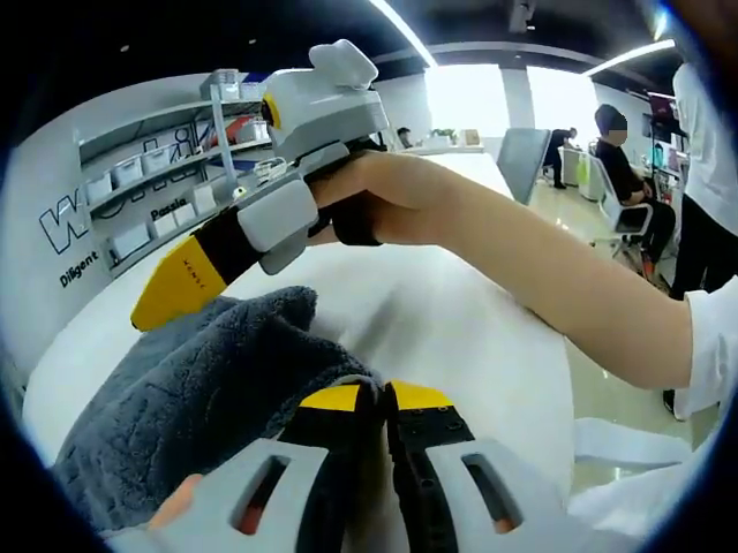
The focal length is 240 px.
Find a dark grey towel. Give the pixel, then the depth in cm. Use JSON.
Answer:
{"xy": [196, 391], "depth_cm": 9.1}

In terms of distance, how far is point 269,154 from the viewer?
120.86 inches

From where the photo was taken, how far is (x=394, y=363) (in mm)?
139

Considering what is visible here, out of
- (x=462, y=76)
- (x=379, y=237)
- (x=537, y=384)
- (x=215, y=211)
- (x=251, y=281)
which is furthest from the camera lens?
(x=462, y=76)

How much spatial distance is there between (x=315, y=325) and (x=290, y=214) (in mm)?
102

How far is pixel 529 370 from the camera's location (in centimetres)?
11.1

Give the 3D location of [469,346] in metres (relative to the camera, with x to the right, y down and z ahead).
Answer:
(0.059, 0.043, 0.139)

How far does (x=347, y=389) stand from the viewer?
98mm

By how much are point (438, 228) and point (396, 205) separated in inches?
1.28

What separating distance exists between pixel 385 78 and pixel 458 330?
21.675 feet

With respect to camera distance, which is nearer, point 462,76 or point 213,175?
point 213,175

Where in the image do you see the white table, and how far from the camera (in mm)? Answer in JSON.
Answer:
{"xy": [438, 334], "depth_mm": 153}

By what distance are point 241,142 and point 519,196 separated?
2995mm

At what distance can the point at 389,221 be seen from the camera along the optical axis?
0.17 m

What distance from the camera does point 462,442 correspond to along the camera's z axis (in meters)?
0.06

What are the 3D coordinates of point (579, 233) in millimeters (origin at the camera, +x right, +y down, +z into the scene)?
(2318, -487, 2001)

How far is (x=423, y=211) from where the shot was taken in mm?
152

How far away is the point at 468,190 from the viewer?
142mm

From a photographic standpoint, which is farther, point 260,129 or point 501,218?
point 260,129
